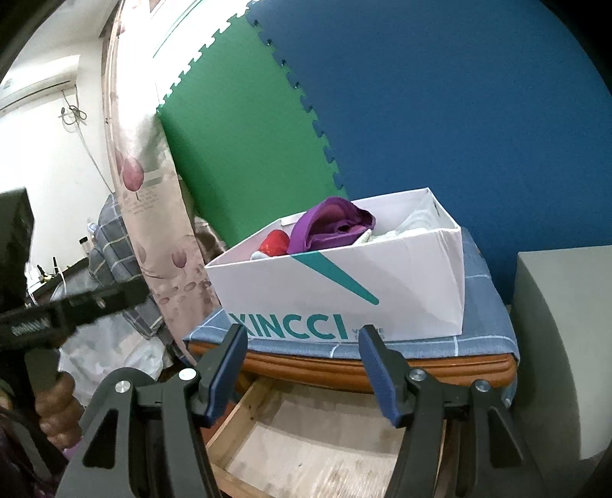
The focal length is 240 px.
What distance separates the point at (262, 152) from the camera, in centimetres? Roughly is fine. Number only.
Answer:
64
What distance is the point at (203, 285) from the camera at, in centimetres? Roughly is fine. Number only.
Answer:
79
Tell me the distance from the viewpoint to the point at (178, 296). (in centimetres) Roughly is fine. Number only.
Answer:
78
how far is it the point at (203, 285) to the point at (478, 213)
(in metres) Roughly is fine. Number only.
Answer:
0.87
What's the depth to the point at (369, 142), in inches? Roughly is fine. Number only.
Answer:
19
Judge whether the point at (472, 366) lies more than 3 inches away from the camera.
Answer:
Yes
